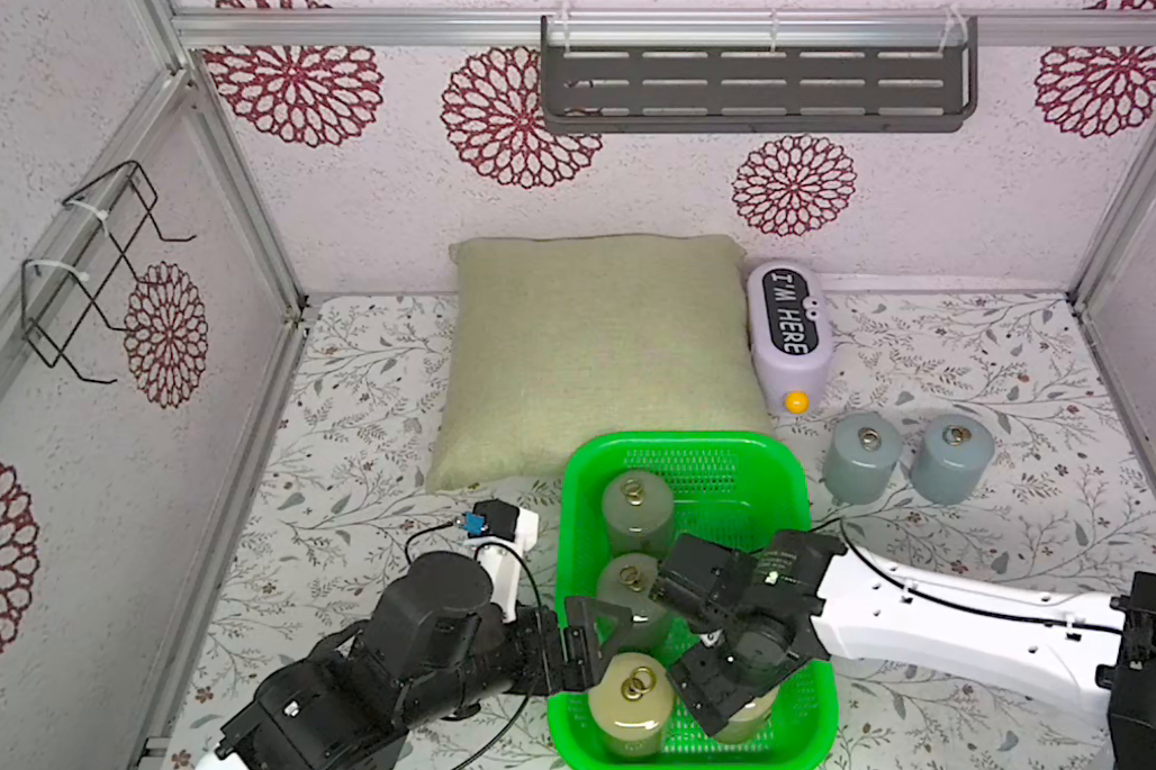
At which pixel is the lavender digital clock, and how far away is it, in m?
(789, 309), 1.081 m
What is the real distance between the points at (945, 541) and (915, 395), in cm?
22.3
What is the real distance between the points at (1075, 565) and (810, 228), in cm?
56.3
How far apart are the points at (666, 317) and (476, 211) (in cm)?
33.9
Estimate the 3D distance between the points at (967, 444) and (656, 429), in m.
0.360
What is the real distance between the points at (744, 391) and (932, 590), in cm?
50.1
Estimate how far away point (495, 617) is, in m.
0.649
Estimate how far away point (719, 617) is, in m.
0.650
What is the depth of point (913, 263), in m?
1.260
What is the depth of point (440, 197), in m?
1.153
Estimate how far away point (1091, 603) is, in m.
0.479
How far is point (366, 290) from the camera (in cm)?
127.2
